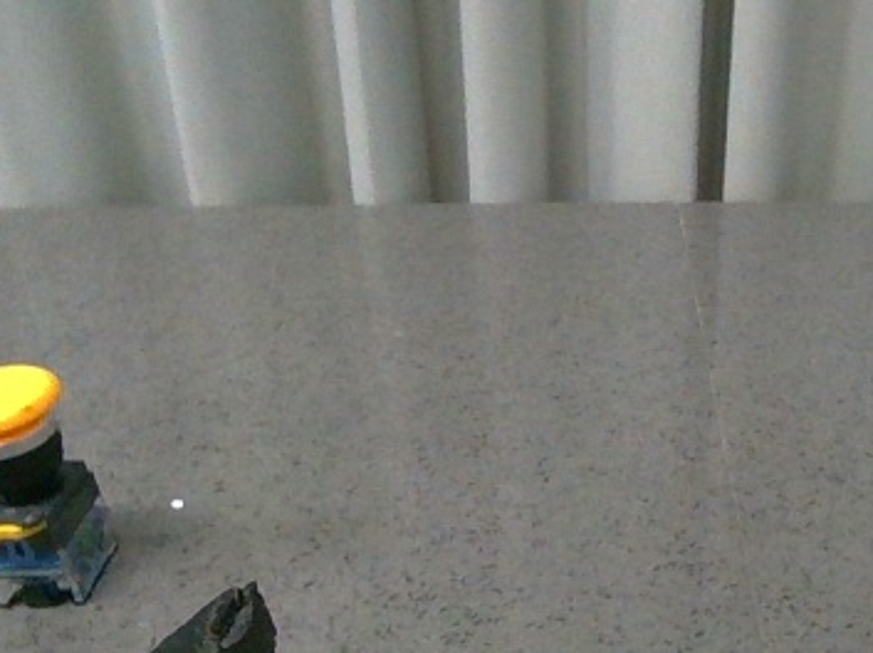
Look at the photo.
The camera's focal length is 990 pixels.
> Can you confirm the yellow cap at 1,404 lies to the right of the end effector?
no
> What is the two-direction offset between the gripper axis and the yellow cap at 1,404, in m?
Move the gripper 0.186 m to the left and 0.089 m down.
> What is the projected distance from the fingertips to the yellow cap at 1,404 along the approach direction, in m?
Looks like 0.190 m.
